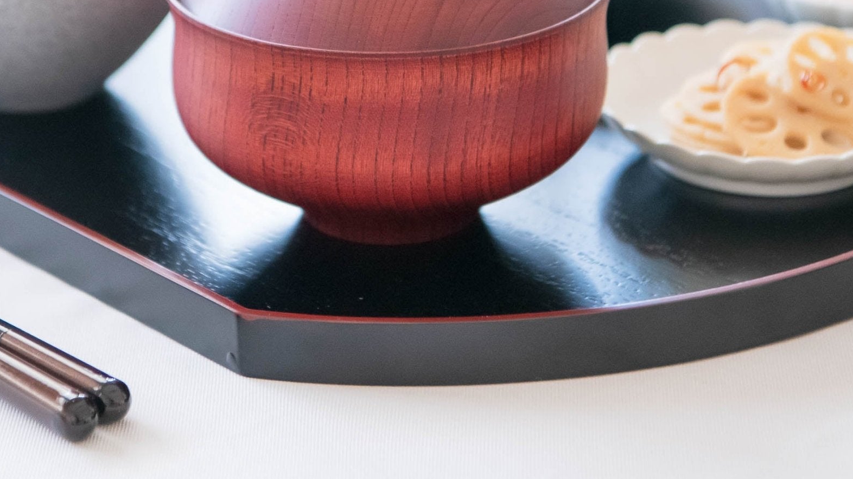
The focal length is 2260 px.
does the camera sit more than 20 inches from the pickled lotus root @ (789, 123)
Yes
how far is it the red lacquered soup bowl @ (390, 48) to the pickled lotus root @ (789, 123)
Just about 5.1 inches.
Estimate how far from the lens the red lacquered soup bowl @ (390, 48) is.
It's 23.0 inches away.
What's the distance from my viewpoint to pixel (780, 194)?
Its depth is about 25.3 inches.
